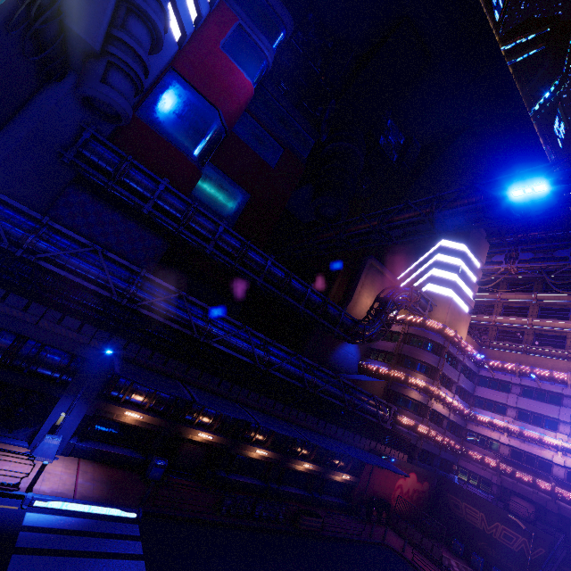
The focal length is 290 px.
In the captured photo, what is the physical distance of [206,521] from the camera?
15.9 meters

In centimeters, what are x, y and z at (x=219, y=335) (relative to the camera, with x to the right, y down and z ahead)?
(-439, 327, 1884)

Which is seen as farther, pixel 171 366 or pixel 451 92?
pixel 451 92

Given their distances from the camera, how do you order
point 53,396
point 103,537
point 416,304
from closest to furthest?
1. point 103,537
2. point 53,396
3. point 416,304

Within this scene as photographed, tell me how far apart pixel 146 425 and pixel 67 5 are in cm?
2218

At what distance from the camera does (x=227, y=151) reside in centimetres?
3334

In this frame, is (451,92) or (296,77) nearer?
(296,77)

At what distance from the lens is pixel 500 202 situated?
707 inches

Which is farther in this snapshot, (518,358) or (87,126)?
(518,358)

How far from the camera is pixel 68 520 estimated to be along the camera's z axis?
1181cm

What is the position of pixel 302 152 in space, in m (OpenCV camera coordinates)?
(2.30, -18.57, 39.75)

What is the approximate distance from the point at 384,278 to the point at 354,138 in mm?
24220

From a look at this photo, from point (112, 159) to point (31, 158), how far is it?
4160mm

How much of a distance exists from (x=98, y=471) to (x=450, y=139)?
78927mm

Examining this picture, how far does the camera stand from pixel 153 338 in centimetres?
1916

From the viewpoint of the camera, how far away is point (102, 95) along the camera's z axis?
14.3 metres

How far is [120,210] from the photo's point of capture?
67.7ft

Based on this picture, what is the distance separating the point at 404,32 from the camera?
50.2 m

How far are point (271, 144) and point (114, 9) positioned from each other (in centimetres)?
2368

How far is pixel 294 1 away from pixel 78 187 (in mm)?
55059

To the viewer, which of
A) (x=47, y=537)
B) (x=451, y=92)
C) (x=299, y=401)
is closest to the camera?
(x=47, y=537)

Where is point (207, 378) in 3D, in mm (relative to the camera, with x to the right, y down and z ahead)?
(-5422, 6475, 19828)

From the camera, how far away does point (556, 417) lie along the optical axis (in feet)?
108
